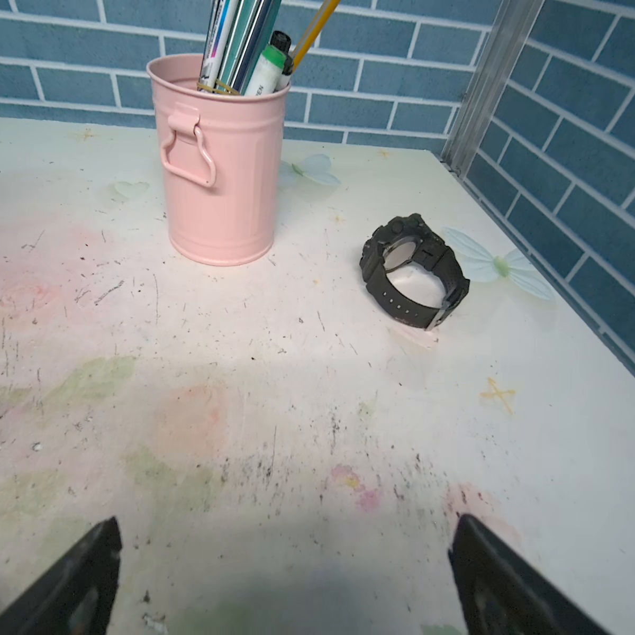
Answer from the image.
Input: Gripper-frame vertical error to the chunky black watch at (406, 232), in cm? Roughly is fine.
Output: In the gripper's frame, the vertical correction needed to align with the chunky black watch at (406, 232) is 3 cm up.
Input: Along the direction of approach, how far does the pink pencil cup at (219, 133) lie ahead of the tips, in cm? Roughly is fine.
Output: The pink pencil cup at (219, 133) is 19 cm ahead.
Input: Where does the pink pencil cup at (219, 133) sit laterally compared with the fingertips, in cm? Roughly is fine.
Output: It comes to 4 cm to the left.
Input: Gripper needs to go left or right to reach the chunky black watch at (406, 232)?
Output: Right, no doubt.
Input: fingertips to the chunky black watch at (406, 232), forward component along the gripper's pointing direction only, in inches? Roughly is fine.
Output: 9 in along the approach axis.
